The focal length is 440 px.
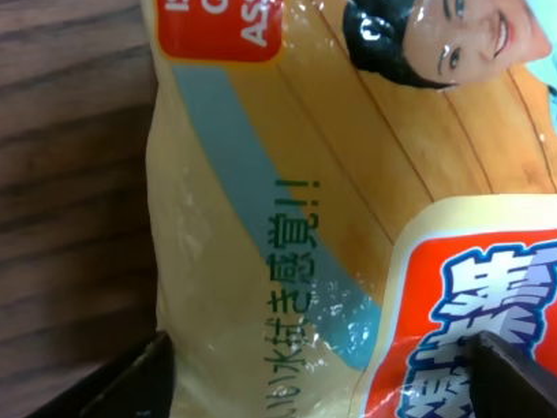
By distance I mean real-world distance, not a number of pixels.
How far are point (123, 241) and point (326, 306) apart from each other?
0.049 m

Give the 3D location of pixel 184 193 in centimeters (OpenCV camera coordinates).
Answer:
(-1.5, -0.3, 7.5)

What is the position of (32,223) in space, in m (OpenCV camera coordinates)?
(-0.052, 0.003, 0.098)

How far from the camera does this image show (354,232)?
0.074 meters

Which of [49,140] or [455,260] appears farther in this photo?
[49,140]

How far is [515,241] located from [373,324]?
0.029 m

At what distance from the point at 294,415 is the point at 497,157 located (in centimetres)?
6.2

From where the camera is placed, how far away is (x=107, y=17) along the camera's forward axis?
92 mm

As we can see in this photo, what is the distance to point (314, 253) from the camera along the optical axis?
0.247 feet

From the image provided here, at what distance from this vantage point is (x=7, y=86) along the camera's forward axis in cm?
9.3

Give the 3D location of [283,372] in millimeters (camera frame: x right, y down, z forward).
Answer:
(1, 30, 83)

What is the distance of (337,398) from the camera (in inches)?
3.44

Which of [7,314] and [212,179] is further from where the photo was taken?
[7,314]

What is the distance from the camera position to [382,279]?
0.251ft

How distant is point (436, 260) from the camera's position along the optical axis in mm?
75

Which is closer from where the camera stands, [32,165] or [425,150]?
[425,150]

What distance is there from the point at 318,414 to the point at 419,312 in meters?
0.030

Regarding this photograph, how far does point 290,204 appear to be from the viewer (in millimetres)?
73

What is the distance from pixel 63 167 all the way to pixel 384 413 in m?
0.084

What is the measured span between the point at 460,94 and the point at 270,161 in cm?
3.3

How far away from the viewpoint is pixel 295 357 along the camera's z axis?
0.267 ft
